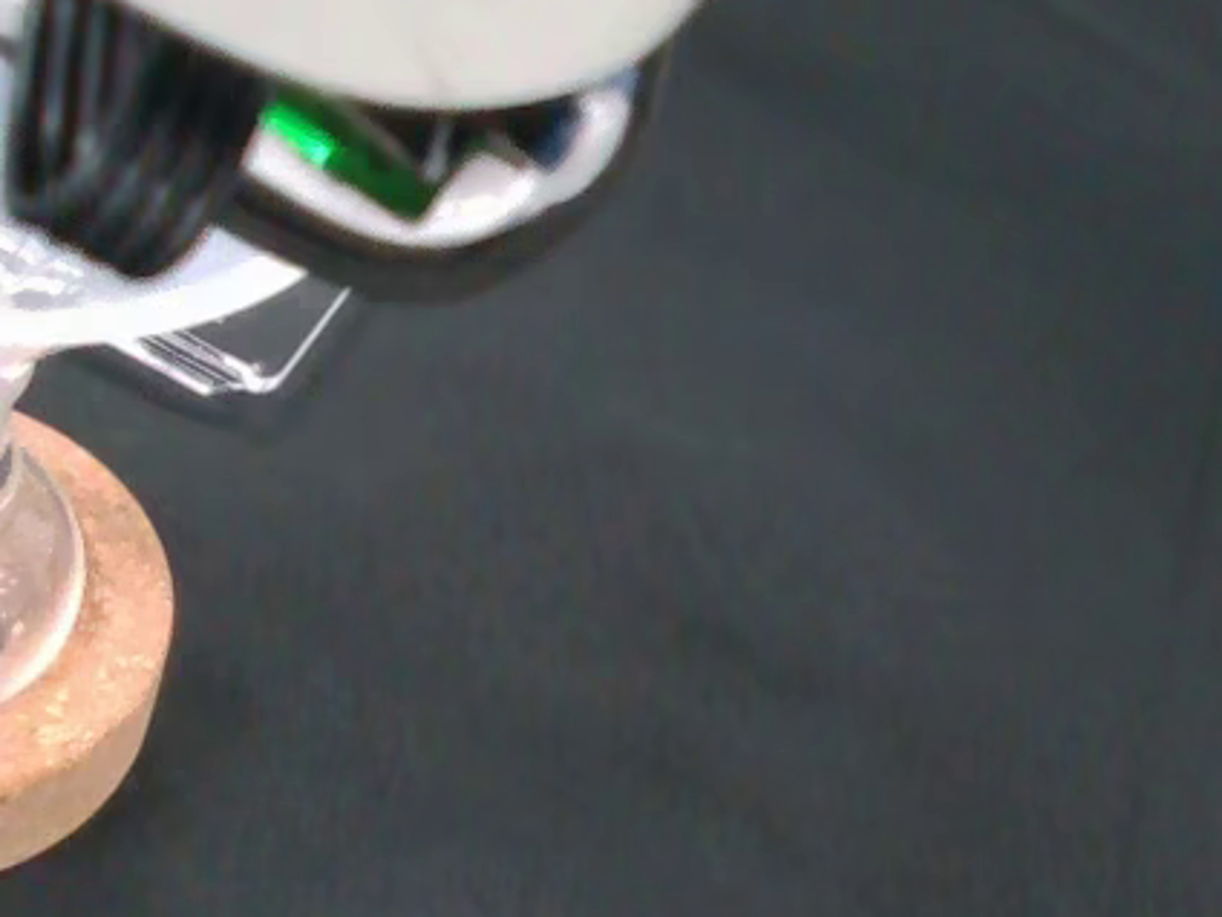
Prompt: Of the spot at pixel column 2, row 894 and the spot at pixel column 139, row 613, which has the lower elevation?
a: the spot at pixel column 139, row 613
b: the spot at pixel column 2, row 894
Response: b

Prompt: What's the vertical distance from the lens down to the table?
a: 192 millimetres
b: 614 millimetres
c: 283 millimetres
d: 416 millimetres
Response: c

